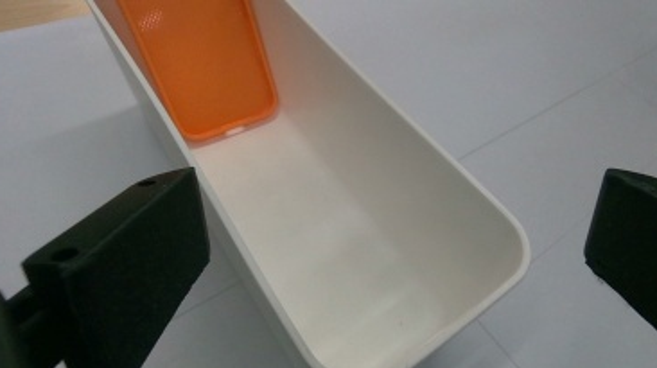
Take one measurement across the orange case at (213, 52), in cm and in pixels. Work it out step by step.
True size ~ 7.4 cm
Endpoints: (152, 73), (259, 37)
Size in the image = sqrt((259 - 152)**2 + (73 - 37)**2) = 113 px
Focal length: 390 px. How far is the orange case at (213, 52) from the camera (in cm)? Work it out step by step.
Depth = focal length * true size / size in the image = 390 * 7.4 / 113 = 25.5 cm
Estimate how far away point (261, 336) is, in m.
0.210
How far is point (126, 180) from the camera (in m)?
0.251
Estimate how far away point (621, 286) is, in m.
0.081
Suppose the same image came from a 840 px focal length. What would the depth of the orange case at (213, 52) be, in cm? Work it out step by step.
Depth = focal length * true size / size in the image = 840 * 7.4 / 113 = 55.0 cm
